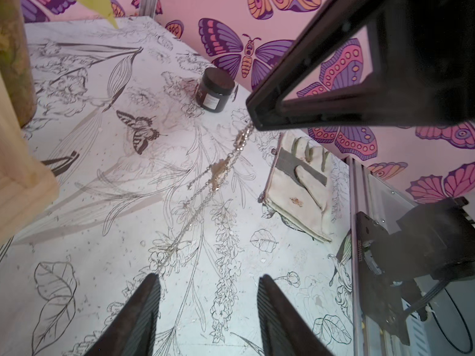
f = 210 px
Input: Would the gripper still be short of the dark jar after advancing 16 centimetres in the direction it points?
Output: Yes.
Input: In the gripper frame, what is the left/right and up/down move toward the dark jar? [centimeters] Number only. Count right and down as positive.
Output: (1.1, -3.2)
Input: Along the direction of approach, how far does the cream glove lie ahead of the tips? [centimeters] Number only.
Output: 30.9
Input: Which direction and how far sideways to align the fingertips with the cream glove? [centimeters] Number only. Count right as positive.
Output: 19.0
